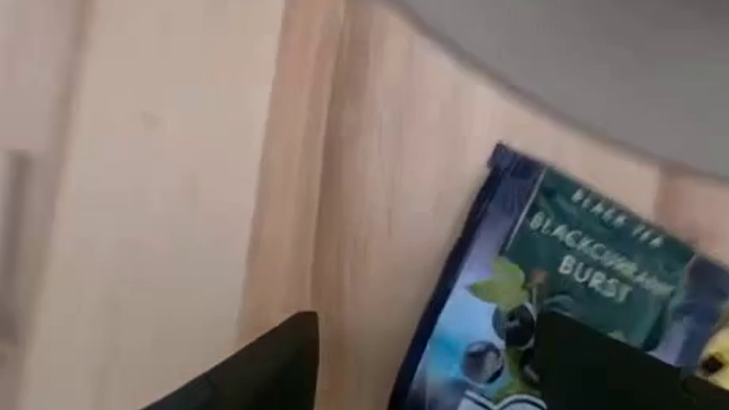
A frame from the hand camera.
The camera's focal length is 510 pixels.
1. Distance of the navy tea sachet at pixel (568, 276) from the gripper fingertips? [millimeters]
33
